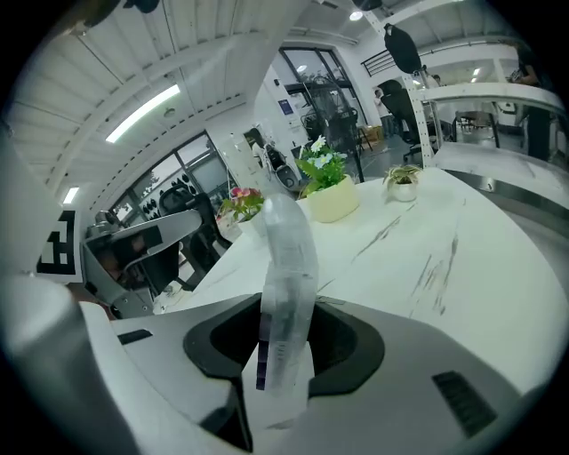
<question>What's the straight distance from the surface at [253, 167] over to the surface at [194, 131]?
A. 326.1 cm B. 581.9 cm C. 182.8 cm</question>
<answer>C.</answer>
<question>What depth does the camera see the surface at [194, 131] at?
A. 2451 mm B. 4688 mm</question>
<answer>A.</answer>
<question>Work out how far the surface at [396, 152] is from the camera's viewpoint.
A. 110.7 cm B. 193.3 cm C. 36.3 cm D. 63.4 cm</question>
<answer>B.</answer>
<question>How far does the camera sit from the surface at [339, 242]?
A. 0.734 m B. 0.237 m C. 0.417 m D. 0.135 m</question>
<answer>B.</answer>
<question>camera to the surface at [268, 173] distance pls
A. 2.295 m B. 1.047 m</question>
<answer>A.</answer>
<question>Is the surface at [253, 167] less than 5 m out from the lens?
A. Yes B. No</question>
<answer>A.</answer>
